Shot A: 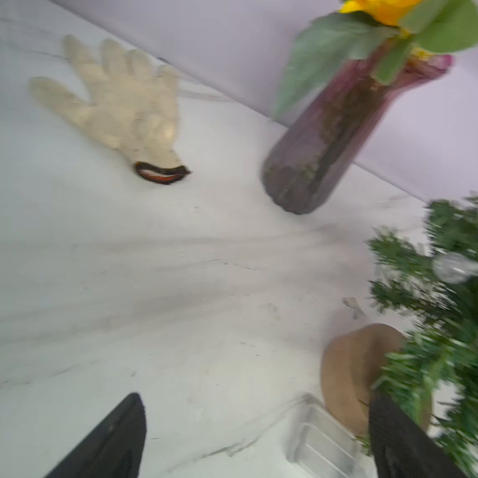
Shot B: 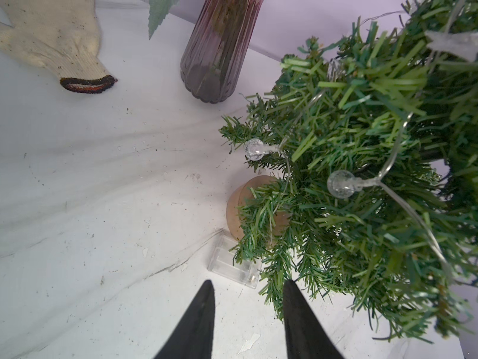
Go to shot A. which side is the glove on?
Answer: Left
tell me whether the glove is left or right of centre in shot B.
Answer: Left
